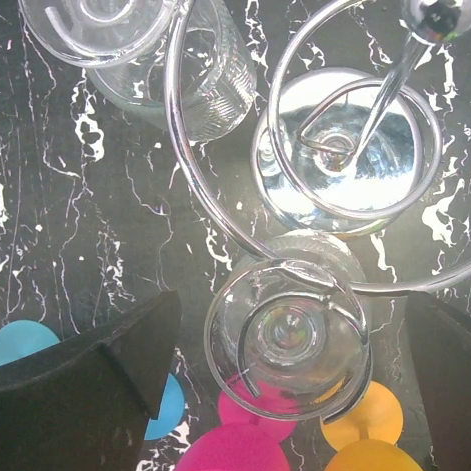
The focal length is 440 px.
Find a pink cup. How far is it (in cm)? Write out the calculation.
Pixel: (236, 454)
Endpoints: (186, 452), (283, 452)
Apparent span = 283 − 186 = 97 px
Real span ≈ 6.0 cm
Distance from the camera = focal length × real span / apparent span = 440 × 6.0 / 97 = 27.2 cm
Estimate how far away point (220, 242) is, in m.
0.388
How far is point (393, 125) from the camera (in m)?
0.351
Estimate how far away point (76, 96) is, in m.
0.386
